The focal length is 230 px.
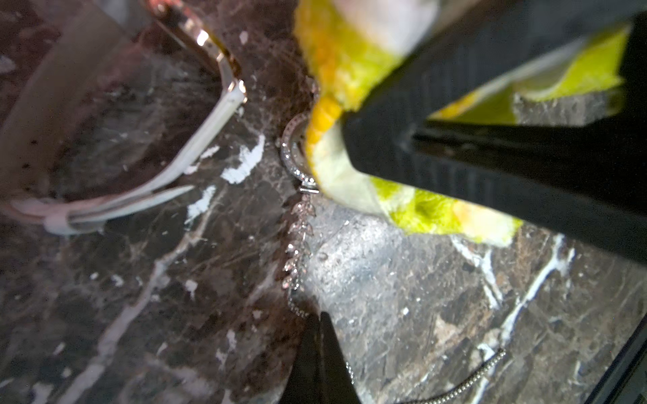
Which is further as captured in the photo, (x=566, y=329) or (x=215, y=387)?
(x=566, y=329)

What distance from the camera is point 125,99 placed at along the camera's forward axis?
76mm

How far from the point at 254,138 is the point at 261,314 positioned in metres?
0.066

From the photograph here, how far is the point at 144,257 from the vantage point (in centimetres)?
8.0

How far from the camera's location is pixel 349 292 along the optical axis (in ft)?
0.335

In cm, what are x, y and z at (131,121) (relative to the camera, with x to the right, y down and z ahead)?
(-6.3, -2.4, 7.6)

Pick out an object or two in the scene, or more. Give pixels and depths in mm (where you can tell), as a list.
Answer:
- yellow cloth [349,56]
- slim jewelled watch [292,154]: 92 mm

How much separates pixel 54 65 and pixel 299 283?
10.7 cm

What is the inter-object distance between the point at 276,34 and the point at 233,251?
8.1 centimetres

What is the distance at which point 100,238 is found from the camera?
0.250 feet

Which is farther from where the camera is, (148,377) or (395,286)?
(395,286)

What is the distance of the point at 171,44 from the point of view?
7.8cm

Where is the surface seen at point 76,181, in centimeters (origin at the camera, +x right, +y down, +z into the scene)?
(-7.8, -0.4, 7.3)

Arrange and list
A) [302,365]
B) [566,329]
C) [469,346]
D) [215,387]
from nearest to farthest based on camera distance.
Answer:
[302,365], [215,387], [469,346], [566,329]

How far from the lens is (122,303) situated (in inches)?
3.11

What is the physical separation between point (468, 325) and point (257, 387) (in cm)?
11.0

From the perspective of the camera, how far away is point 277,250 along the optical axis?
9.2 cm

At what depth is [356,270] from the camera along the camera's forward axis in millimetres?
102
